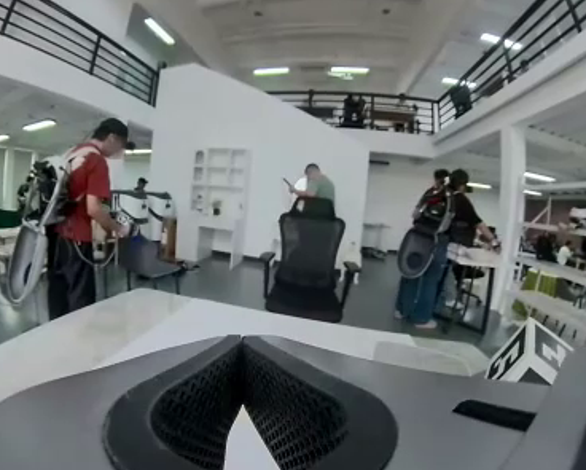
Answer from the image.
How far is it from point column 341, row 26 over to point column 69, row 40 in metres? Tell me briefly.
Best guess: 5.66 m.

Say the depth of point column 206, row 176. (in metres) Tell me briefly.
Roughly 3.55 m from the viewpoint.

Point column 341, row 26 or point column 406, row 59, farther from camera? Answer in a sentence.
Point column 406, row 59 is further away.

For this image, determine the depth of point column 69, row 40. (in metres) Tell me briefly.
Roughly 1.66 m from the viewpoint.

How far does the camera sit from point column 117, row 279 in metres? Tell me briefly.
About 2.26 m from the camera.

For my depth test, please say which of point column 378, row 241 and point column 58, row 292 is the farther object. Tell me briefly.
Probably point column 378, row 241.

